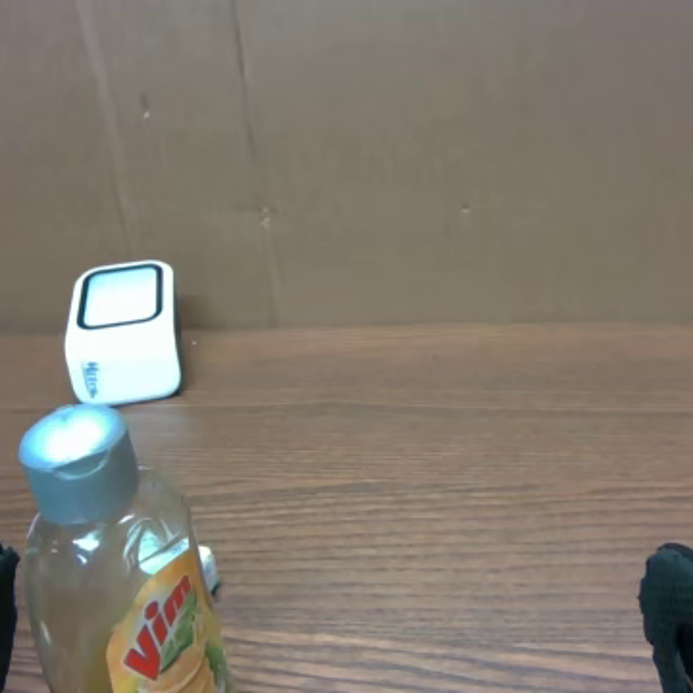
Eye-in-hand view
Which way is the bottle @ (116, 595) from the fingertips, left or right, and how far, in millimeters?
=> 70 millimeters to the left to line up with the bottle @ (116, 595).
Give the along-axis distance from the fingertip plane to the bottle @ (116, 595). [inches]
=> Estimated 2.7 inches.
